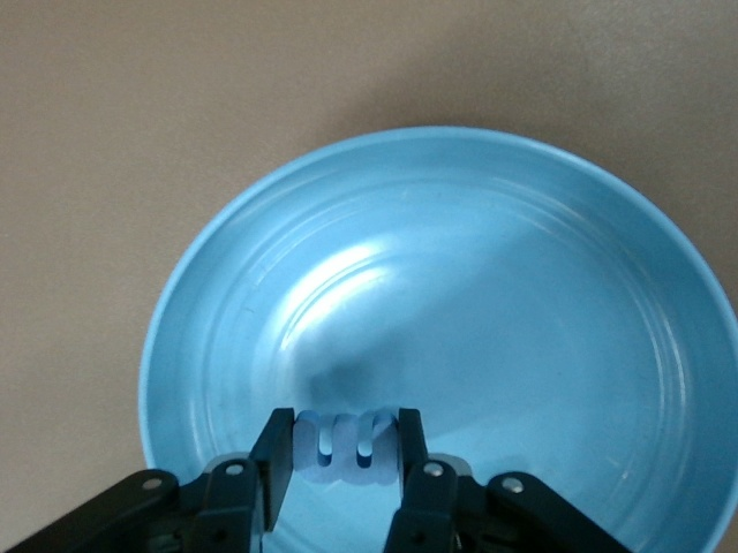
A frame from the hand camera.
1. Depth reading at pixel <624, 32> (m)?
Seen from the camera, pixel <624, 32> lies at a depth of 0.142 m.
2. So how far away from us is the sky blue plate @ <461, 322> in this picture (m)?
In camera coordinates, the sky blue plate @ <461, 322> has a depth of 0.160 m.
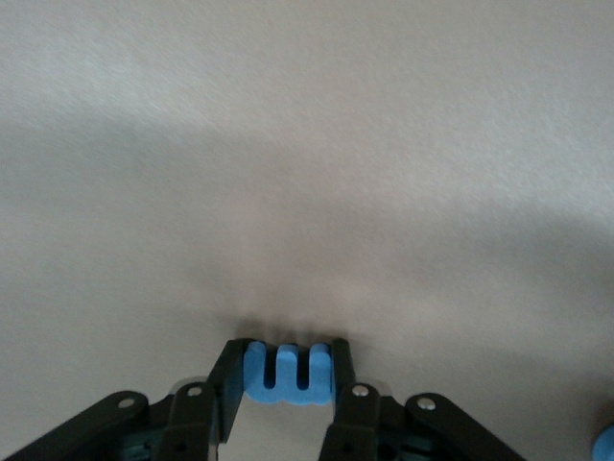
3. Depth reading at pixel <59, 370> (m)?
Seen from the camera, pixel <59, 370> lies at a depth of 0.163 m.
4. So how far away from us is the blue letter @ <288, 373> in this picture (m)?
In camera coordinates, the blue letter @ <288, 373> has a depth of 0.149 m.
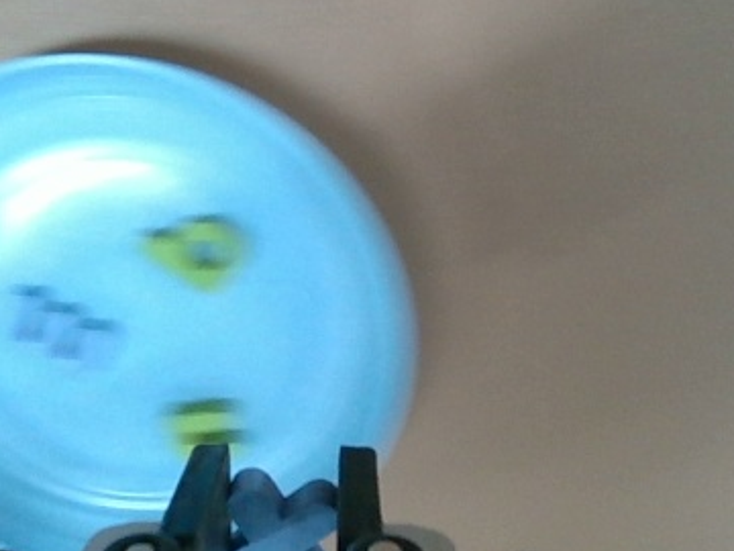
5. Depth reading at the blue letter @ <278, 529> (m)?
Seen from the camera, the blue letter @ <278, 529> lies at a depth of 0.156 m.
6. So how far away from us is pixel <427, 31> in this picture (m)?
In camera coordinates, pixel <427, 31> has a depth of 0.253 m.
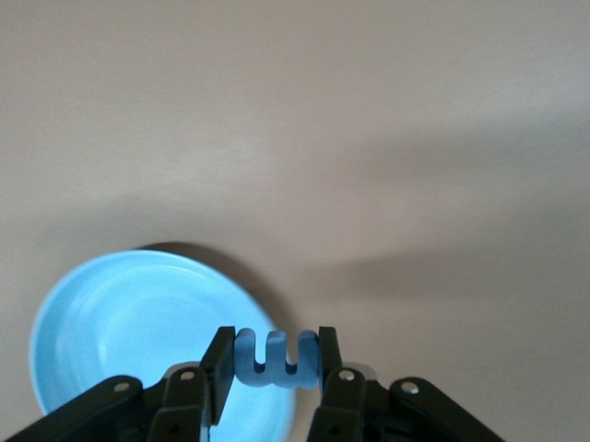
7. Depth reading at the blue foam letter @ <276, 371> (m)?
Seen from the camera, the blue foam letter @ <276, 371> lies at a depth of 0.149 m.
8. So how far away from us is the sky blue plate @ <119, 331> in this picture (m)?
In camera coordinates, the sky blue plate @ <119, 331> has a depth of 0.281 m.
